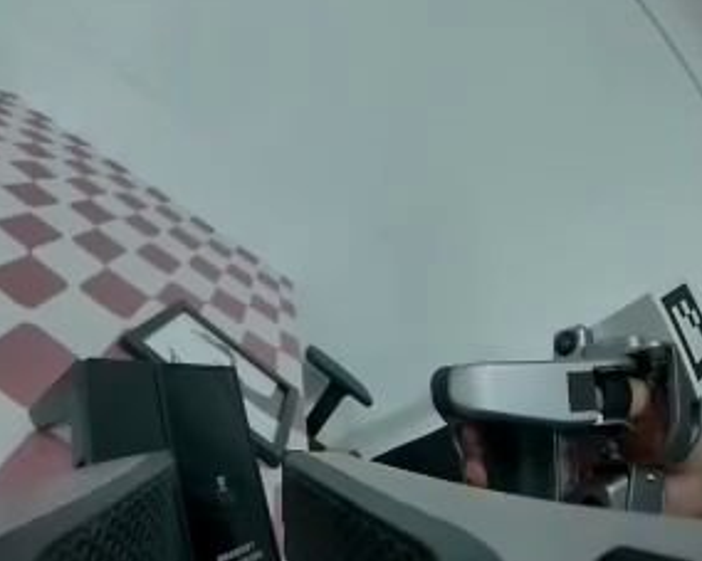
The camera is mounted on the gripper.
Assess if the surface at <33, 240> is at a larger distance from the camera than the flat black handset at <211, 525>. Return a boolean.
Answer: True
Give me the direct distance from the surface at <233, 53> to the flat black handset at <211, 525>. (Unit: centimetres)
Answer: Around 95.0cm
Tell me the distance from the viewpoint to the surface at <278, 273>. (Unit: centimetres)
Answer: Around 95.3cm
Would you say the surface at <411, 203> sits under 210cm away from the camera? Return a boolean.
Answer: True
